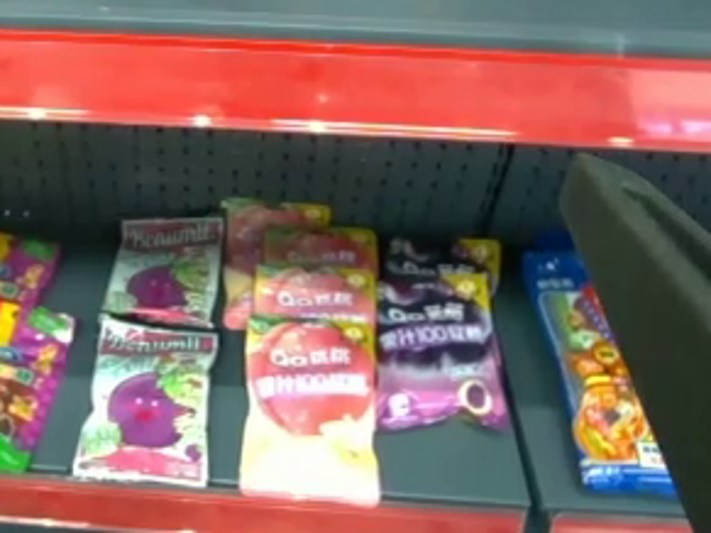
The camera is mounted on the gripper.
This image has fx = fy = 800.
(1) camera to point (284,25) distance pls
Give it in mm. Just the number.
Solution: 341
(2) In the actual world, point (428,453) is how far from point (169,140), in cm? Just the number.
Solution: 36.4
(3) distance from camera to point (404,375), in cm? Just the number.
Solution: 71.7
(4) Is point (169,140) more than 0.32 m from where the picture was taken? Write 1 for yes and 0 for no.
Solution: 1
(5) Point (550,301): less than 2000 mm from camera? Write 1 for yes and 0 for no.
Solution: 1
